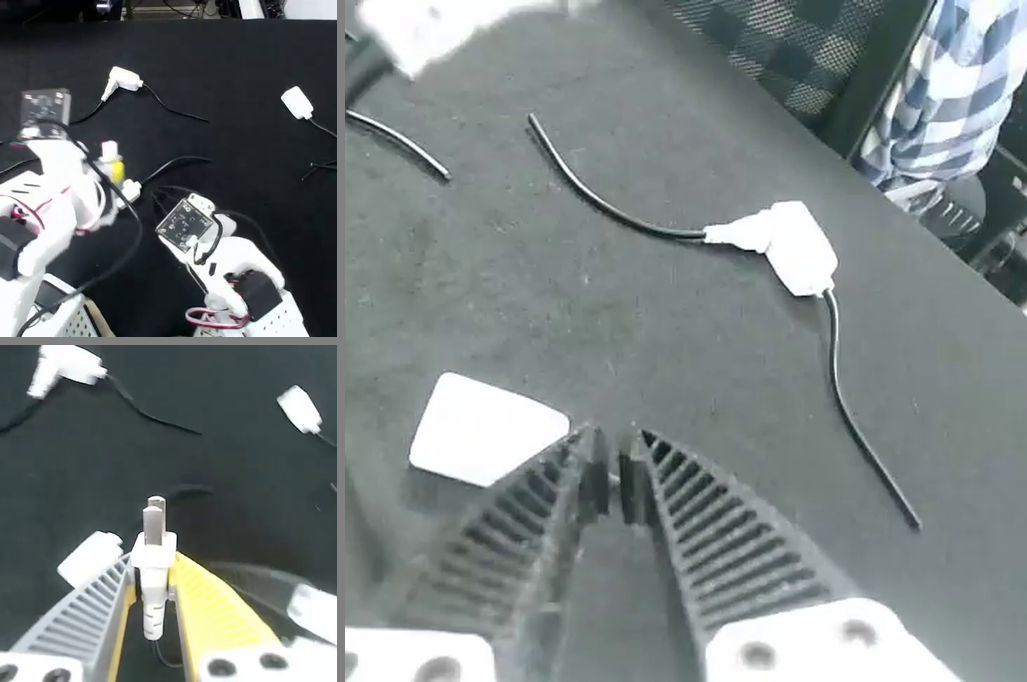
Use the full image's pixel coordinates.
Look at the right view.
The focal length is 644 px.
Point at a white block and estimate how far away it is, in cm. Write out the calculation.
Position in the image: (484, 425)
Endpoints: (474, 485), (505, 391)
Apparent size = √((505 − 474)² + (485 − 391)²) = 99 px
True size ≈ 3.8 cm
Depth = focal length × true size / apparent size = 644 × 3.8 / 99 = 24.7 cm
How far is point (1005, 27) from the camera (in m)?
0.42
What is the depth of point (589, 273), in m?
0.31
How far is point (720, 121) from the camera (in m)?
0.44
